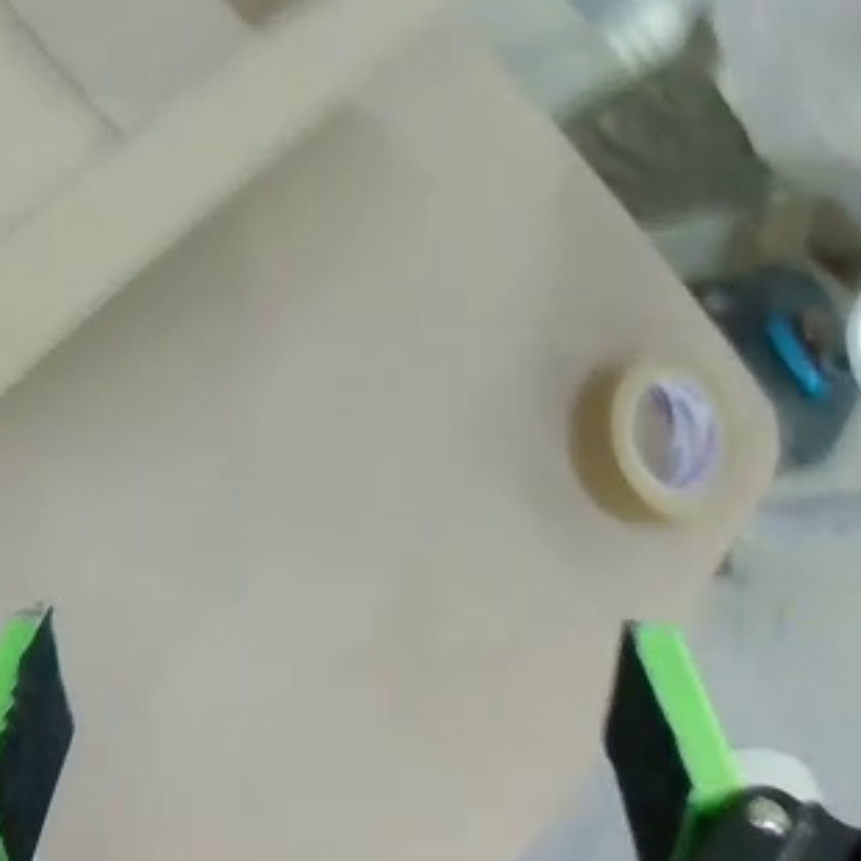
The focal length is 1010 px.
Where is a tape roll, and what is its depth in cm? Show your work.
Position in the image: (648, 434)
Edge pixels: (648, 362), (648, 520)
Apparent size = 520 - 362 = 158 px
Real size: about 10.5 cm
Distance = focal length * real size / apparent size = 1010 * 10.5 / 158 = 67.1 cm
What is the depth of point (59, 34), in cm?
59.8
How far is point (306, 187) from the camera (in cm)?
63.7
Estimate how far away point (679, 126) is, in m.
1.150
